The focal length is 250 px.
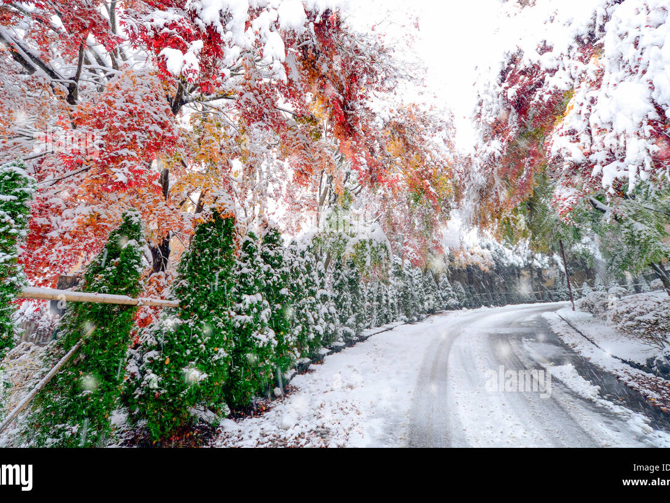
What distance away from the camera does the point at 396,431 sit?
4.52m

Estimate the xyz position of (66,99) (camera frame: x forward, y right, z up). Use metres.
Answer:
(5.41, -5.64, 3.19)

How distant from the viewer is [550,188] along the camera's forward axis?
822cm

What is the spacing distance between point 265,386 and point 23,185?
5.96 m

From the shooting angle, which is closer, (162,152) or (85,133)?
(85,133)

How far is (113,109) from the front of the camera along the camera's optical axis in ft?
15.3

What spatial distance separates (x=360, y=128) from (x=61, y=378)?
245 inches

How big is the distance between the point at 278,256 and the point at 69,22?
6.06 metres

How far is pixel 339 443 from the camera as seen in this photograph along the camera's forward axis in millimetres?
4297

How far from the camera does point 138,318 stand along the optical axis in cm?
532

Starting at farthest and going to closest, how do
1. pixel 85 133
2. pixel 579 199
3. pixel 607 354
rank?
pixel 607 354, pixel 579 199, pixel 85 133

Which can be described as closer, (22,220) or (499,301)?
(22,220)

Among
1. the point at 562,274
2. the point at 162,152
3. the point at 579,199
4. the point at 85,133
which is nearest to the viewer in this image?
the point at 85,133

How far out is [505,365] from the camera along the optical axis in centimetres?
763

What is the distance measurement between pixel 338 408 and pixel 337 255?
6.40 meters

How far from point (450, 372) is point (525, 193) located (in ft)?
18.7

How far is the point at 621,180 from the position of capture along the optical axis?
4309mm

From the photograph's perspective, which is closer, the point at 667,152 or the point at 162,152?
the point at 667,152

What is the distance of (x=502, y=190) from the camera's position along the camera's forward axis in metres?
7.10

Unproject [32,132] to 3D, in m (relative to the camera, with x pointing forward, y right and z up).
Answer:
(4.97, -5.83, 2.30)

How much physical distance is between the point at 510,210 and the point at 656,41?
584cm

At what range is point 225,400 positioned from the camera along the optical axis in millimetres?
5838

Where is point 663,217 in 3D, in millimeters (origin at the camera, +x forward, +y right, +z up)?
(8583, 11324, 1150)
